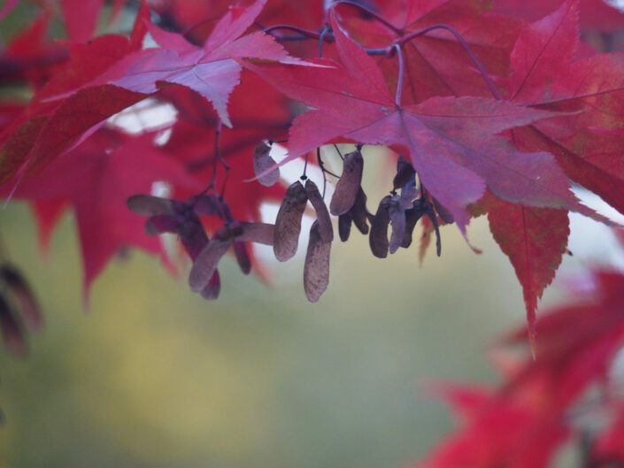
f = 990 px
Guess how far the maple seed pod at (316, 264) is from the lens.

I'd say 7.8 inches.

Which is closest to the camera between the crimson maple leaf at (420, 133) and pixel (103, 153)?

The crimson maple leaf at (420, 133), I think.

Compare pixel (443, 41) with pixel (458, 145): which one is closer to the camera?

Pixel (458, 145), by the look of it.

how far is the maple seed pod at (316, 264) from the thin stem at (463, 45) in real life

Roughly 2.2 inches in a straight line.

